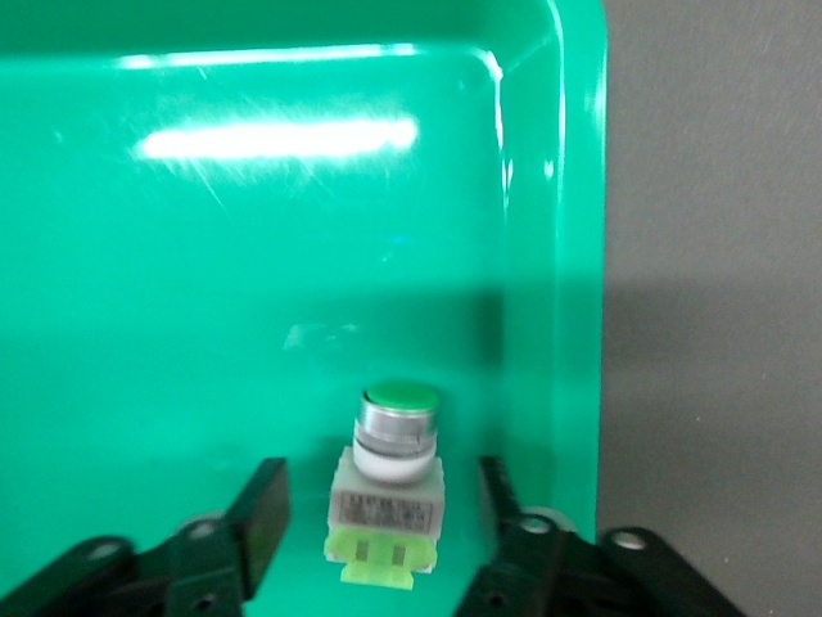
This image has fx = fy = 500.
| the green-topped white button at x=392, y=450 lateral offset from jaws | Right by 3 mm |
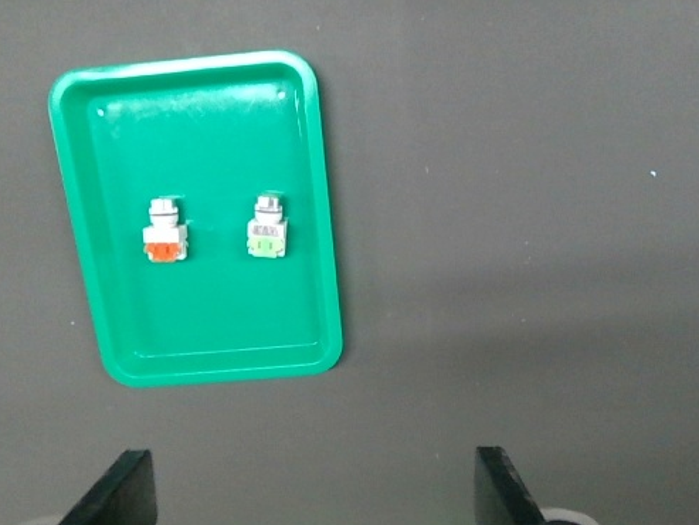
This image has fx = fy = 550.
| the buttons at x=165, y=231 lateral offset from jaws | Left by 181 mm |
